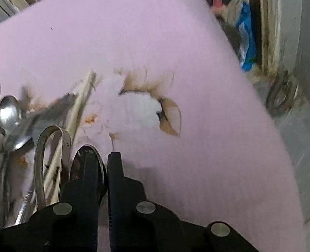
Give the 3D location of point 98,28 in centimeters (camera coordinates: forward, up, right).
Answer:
(24.0, 10.4, -5.8)

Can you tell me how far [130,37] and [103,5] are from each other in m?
0.078

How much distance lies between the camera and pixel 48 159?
177mm

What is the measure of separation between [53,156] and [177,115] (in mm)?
96

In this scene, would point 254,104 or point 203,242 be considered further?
point 254,104

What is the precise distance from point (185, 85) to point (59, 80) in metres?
0.128

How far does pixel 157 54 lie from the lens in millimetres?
194

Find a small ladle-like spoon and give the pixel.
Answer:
(84, 160)

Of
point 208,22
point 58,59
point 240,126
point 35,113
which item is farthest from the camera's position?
point 58,59

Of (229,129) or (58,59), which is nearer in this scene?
(229,129)

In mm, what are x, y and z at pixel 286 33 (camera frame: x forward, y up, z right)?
(751, 308, 499)

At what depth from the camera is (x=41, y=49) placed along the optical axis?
25.9 centimetres

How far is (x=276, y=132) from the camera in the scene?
0.465 ft

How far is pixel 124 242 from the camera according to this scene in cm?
6.9

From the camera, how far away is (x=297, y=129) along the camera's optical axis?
2.652 ft

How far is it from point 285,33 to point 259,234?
856mm

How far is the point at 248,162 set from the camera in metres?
0.133

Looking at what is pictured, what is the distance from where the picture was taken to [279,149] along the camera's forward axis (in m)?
0.135
